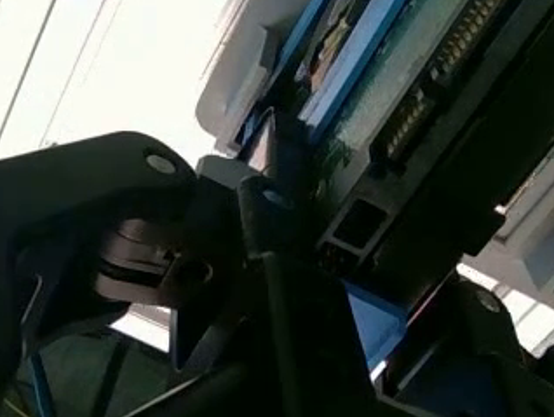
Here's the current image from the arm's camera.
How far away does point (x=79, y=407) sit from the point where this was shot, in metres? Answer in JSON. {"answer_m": 1.415}
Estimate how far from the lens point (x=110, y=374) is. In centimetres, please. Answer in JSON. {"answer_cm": 134.4}
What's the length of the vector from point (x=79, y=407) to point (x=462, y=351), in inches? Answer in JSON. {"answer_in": 56.1}
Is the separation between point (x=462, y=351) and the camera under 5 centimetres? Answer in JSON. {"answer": false}
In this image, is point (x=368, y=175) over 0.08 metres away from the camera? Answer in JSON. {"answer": true}
